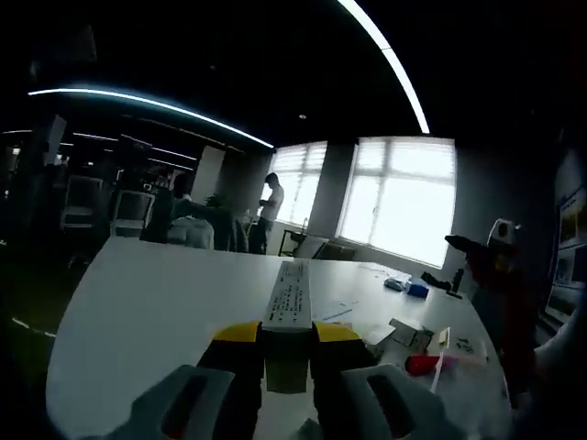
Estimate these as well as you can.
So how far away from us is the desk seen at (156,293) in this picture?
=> approximately 34.0 cm
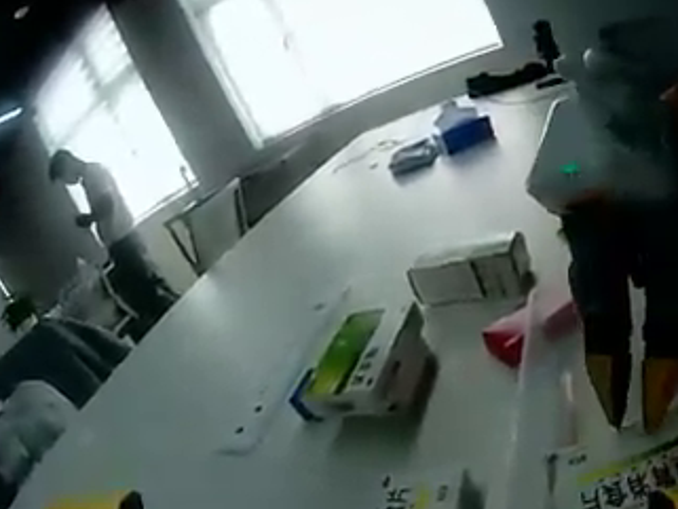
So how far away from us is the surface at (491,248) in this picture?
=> approximately 44.3 cm
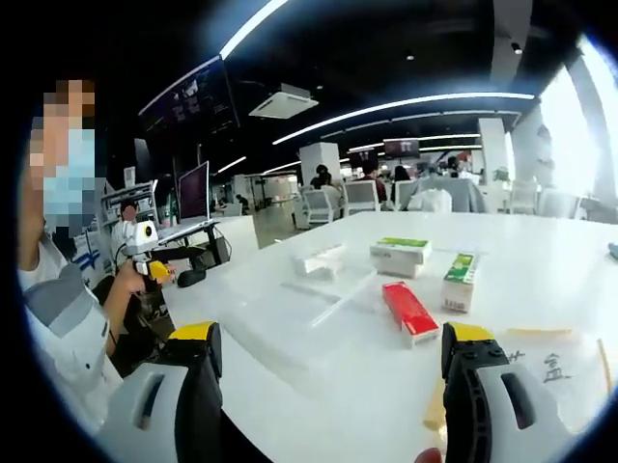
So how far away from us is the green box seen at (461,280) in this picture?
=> approximately 25.3 cm
